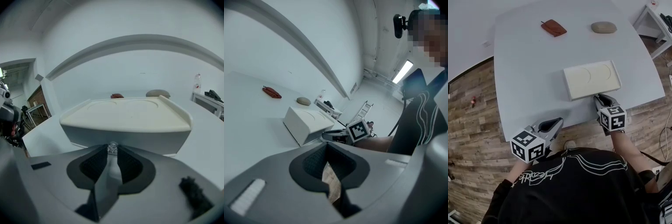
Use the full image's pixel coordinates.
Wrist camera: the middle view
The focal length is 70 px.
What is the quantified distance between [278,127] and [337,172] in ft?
0.781

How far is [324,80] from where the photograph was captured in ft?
4.632

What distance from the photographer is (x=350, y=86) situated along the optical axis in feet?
8.341

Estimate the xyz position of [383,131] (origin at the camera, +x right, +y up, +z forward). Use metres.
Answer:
(2.425, -0.980, 2.970)

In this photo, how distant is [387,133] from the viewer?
289.2 centimetres

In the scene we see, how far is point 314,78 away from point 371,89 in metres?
3.291

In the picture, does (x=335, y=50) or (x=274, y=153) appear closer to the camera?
(x=274, y=153)

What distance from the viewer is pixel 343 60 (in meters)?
1.311

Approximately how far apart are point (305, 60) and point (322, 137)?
3.708 feet

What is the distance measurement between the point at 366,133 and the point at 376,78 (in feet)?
12.203

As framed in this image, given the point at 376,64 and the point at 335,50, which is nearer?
the point at 335,50

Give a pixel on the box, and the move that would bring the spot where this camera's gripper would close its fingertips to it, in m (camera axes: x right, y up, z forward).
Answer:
(305, 125), offset (-0.085, 0.013, 0.068)

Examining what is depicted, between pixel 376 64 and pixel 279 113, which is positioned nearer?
pixel 279 113

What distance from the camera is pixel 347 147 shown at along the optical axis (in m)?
0.089

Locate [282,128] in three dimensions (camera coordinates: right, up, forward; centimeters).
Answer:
(-19.3, -6.2, 19.4)

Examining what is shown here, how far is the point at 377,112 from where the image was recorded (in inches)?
124.71

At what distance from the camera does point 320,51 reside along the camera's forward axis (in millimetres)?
763

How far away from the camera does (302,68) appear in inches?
33.54
